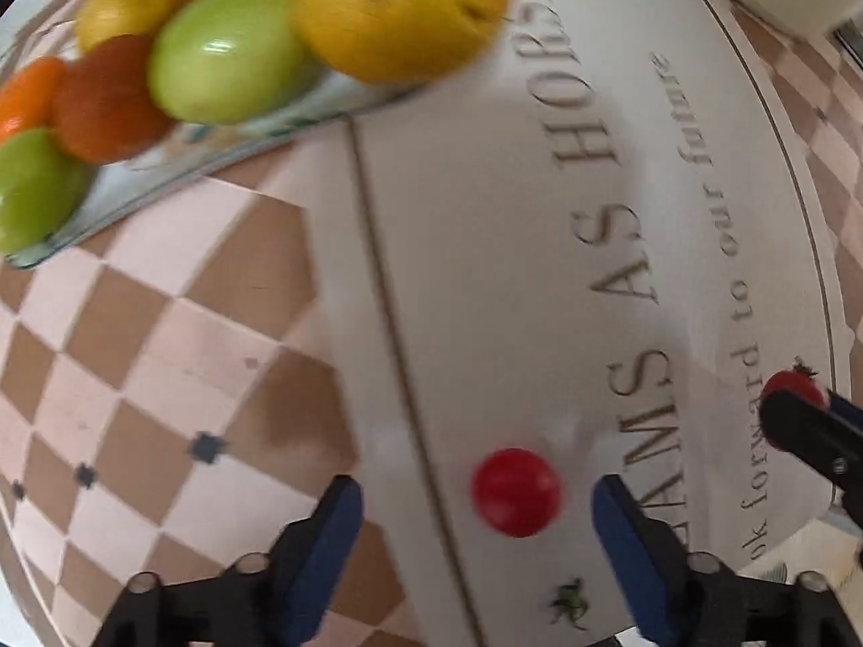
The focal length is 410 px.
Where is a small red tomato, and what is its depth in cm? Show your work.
Location: (514, 486)
Opposite edges: (487, 522), (545, 463)
Size in pixels = sqrt((545 - 487)^2 + (522 - 463)^2) = 83 px
True size ≈ 2.7 cm
Distance from the camera = focal length * true size / size in pixels = 410 * 2.7 / 83 = 13.3 cm
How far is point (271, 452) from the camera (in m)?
0.137
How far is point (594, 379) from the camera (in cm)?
15.1
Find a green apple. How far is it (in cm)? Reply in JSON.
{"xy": [231, 58], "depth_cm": 8.0}
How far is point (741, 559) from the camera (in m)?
0.167
